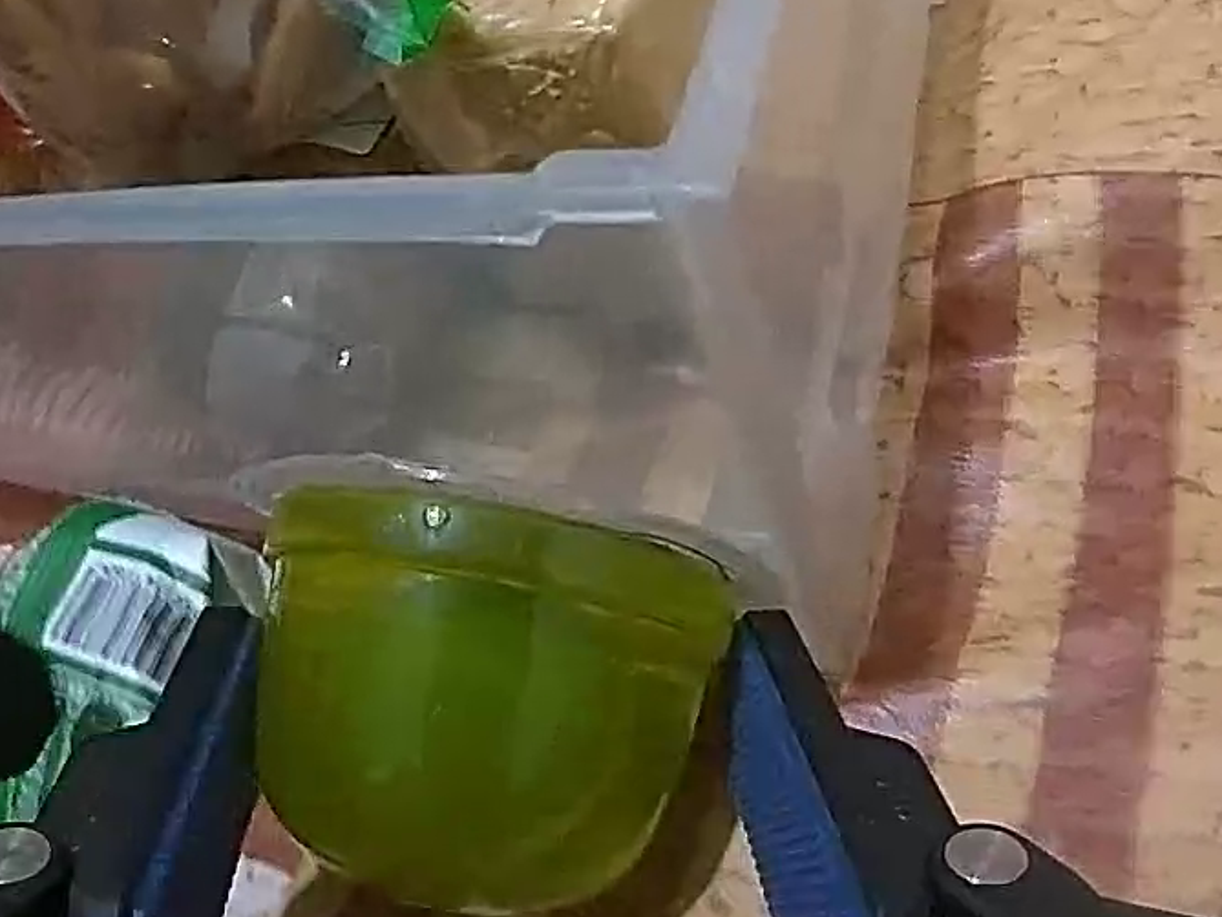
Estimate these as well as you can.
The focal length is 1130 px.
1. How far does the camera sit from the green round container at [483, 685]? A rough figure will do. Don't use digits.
ten centimetres
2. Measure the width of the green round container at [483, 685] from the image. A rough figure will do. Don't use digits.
four centimetres
